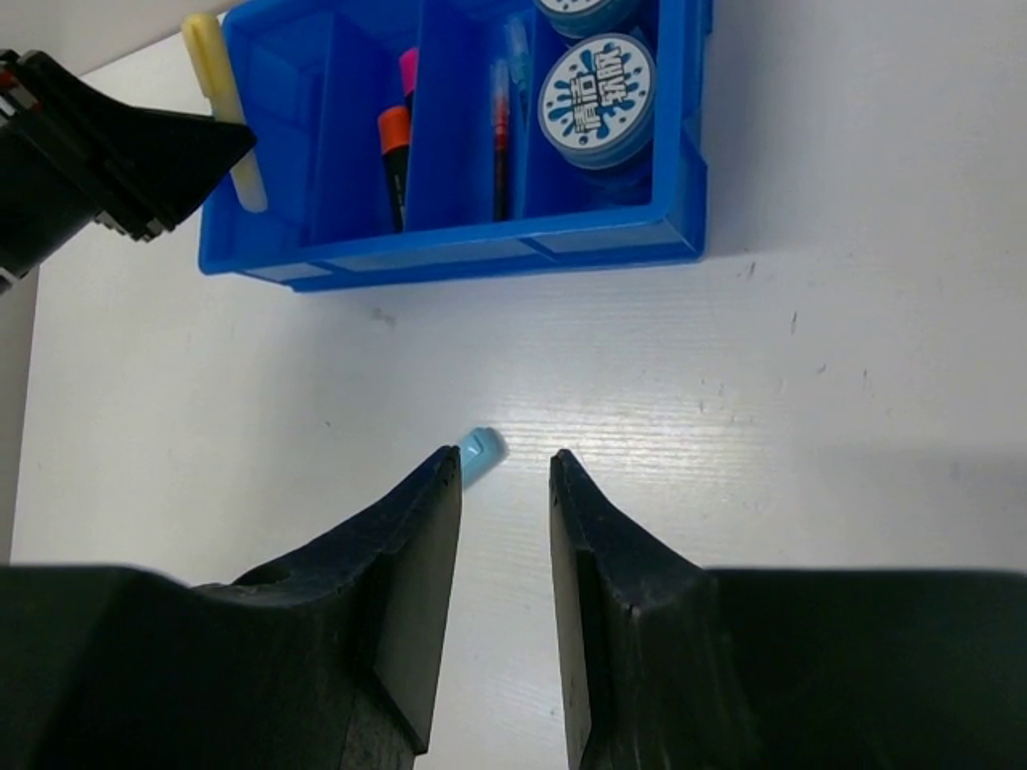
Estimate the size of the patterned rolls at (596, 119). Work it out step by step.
Physical span ≈ 6.7 cm
Opposite edges: (596, 36), (596, 169)
Apparent span = 169 - 36 = 133 px
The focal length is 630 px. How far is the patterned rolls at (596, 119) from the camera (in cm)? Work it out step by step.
Distance from the camera = focal length × physical span / apparent span = 630 × 6.7 / 133 = 31.7 cm
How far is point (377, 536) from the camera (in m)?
0.091
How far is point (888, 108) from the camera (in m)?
0.317
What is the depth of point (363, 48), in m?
0.460
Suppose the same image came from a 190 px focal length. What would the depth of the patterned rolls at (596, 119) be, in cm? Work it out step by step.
Distance from the camera = focal length × physical span / apparent span = 190 × 6.7 / 133 = 9.6 cm
